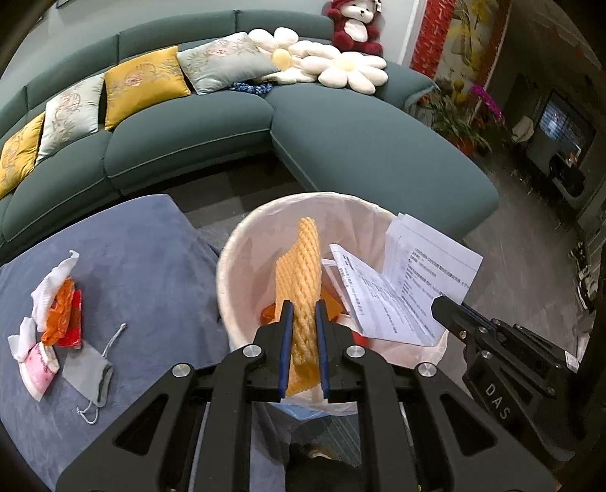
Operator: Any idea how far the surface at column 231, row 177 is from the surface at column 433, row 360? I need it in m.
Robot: It's about 1.120 m.
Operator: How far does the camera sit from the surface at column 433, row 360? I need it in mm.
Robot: I'd say 167 mm.
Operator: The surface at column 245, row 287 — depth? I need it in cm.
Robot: The camera is 25.9 cm from the surface at column 245, row 287.
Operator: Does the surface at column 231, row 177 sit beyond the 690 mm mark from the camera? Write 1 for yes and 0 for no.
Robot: 1
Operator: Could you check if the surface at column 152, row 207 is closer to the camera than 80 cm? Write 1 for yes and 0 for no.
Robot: 1
